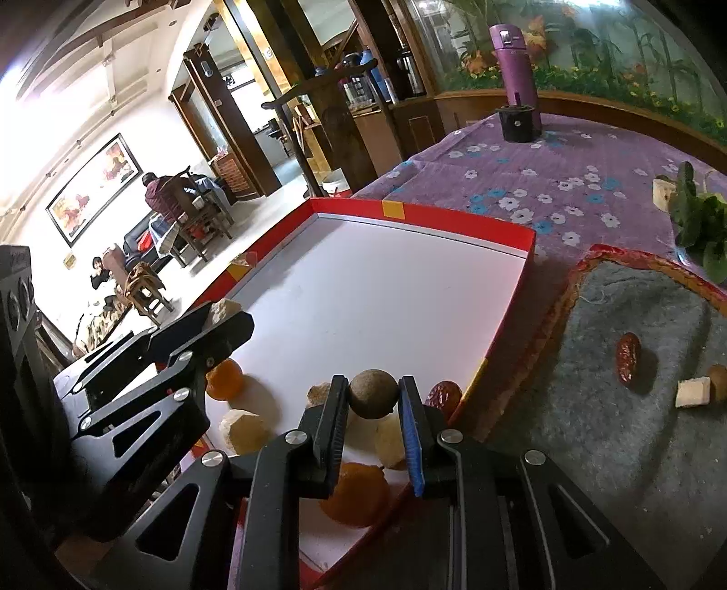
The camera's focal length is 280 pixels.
- Depth estimate for the red date located at (443, 395), please.
1) 0.223 m
2) 0.137 m
- 2)
- Which one is closer up, the round brown fruit located at (373, 393) or the surface at (545, 494)?
1) the surface at (545, 494)
2) the round brown fruit located at (373, 393)
- 1)
- Say the depth of the surface at (574, 232).
1) 0.200 m
2) 1.712 m
3) 0.408 m
4) 0.836 m
- 1)
- If you stretched a string from the round brown fruit located at (373, 393) straight to the surface at (522, 337), how long would it be?
1) 0.103 m
2) 0.251 m
3) 0.392 m
4) 0.161 m
- 1)
- Work out how far the surface at (203, 214) is from the camera's viewpoint.
1) 2.535 m
2) 4.889 m
- 1)
- For this photo, is the surface at (404, 127) or the surface at (405, 221) closer to the camera?
1) the surface at (404, 127)
2) the surface at (405, 221)
- 2)
- If you measured straight from the red date located at (443, 395) to the surface at (202, 299) with a ruler, what would you get?
1) 0.255 m
2) 0.369 m
3) 0.533 m
- 1)
